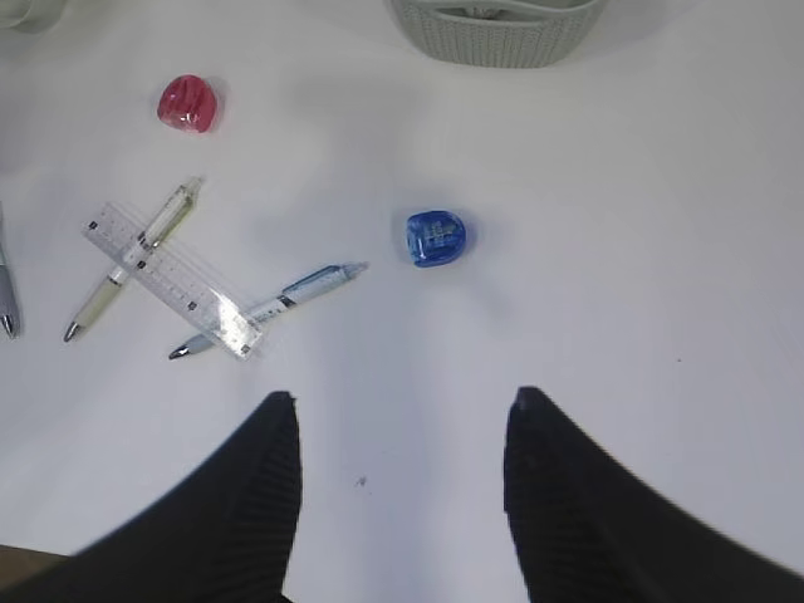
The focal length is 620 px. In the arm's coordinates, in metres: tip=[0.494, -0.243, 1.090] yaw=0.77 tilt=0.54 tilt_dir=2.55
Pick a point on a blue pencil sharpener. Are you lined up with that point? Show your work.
Blue pencil sharpener: at (434, 238)
Where the gripper would land: (445, 357)
Error right in the picture ~ -0.006 m
Error up in the picture ~ 0.081 m
Picture right, in the arm's axes = (cos(yaw), sin(yaw)) = (cos(0.77), sin(0.77)) = (0.718, 0.696)
Picture up, in the arm's axes = (-sin(yaw), cos(yaw)) = (-0.696, 0.718)
Move = error right * picture right + error up * picture up = -0.006 * (0.718, 0.696) + 0.081 * (-0.696, 0.718) = (-0.061, 0.054) m
Goal = tip + move = (0.494, -0.243) + (-0.061, 0.054) = (0.433, -0.189) m
Length of the move = sqrt((-0.061)**2 + 0.054**2) = 0.081 m
Lined up (within 0.02 m)? 0.081 >= 0.02, so no
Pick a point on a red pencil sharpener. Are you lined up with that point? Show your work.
Red pencil sharpener: at (187, 101)
Where the gripper would land: (445, 357)
Error right in the picture ~ -0.188 m
Error up in the picture ~ 0.191 m
Picture right, in the arm's axes = (cos(yaw), sin(yaw)) = (cos(0.77), sin(0.77)) = (0.718, 0.696)
Picture up, in the arm's axes = (-sin(yaw), cos(yaw)) = (-0.696, 0.718)
Move = error right * picture right + error up * picture up = -0.188 * (0.718, 0.696) + 0.191 * (-0.696, 0.718) = (-0.268, 0.006) m
Goal = tip + move = (0.494, -0.243) + (-0.268, 0.006) = (0.226, -0.237) m
Length of the move = sqrt((-0.268)**2 + 0.006**2) = 0.268 m
Lined up (within 0.02 m)? 0.268 >= 0.02, so no
